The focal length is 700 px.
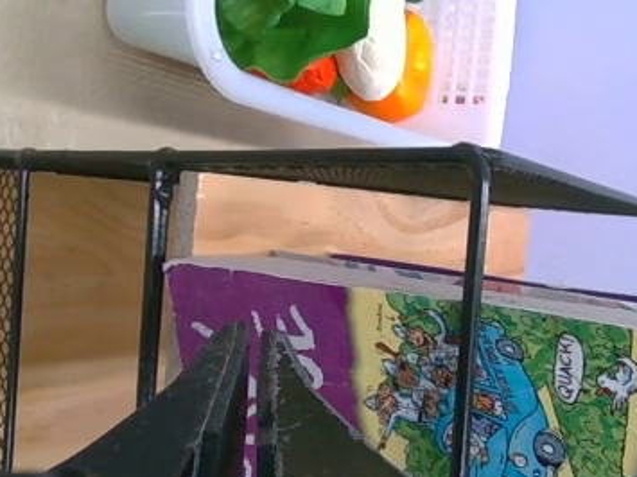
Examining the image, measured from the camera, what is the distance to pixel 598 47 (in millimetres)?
802

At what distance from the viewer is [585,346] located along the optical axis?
5.24 inches

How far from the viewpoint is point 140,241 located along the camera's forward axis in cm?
37.2

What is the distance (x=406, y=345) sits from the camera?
153 millimetres

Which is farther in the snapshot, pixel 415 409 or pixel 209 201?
pixel 209 201

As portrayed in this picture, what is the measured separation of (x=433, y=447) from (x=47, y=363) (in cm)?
23.8

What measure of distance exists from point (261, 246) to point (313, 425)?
127 millimetres

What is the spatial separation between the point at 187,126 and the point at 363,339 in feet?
0.922

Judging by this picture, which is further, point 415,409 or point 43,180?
point 43,180

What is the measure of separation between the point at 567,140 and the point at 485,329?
73.2 cm

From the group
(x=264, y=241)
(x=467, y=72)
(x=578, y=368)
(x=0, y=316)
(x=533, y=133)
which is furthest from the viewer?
(x=533, y=133)

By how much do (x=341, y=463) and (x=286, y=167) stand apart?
101mm

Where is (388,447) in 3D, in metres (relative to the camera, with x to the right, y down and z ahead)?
(0.015, 0.046, 0.158)

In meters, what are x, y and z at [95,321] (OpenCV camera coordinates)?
(-0.113, 0.042, 0.352)

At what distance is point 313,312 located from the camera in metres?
0.163

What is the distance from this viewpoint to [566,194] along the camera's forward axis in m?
0.216

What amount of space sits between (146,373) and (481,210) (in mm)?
107

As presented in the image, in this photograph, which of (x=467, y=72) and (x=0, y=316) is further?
(x=467, y=72)

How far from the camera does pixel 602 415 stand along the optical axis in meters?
0.133

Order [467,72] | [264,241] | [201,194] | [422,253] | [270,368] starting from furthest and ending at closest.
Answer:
[467,72] → [422,253] → [264,241] → [201,194] → [270,368]

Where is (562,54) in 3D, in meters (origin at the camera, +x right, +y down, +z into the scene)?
(0.286, -0.216, 0.823)

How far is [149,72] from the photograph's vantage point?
1.251ft

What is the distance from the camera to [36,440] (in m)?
0.330
